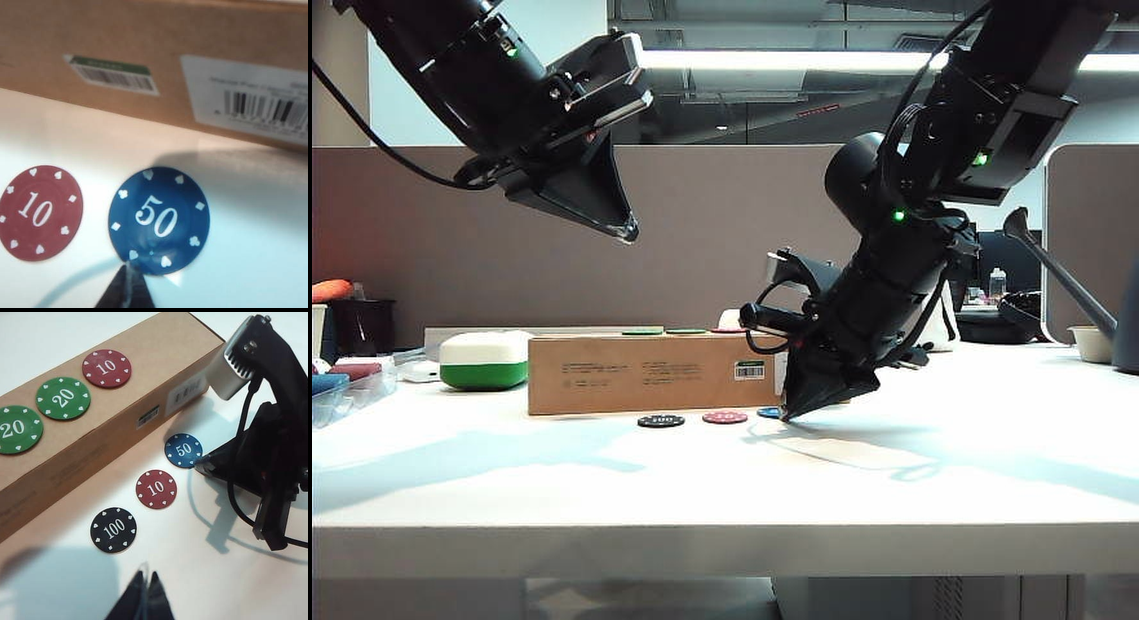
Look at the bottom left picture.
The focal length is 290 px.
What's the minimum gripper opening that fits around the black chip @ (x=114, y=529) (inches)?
1.5

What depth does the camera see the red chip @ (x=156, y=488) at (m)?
0.270

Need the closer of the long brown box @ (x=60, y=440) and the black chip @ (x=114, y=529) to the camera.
long brown box

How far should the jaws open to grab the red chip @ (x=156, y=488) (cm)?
3.8

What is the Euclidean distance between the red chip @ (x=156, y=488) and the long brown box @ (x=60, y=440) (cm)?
9.9

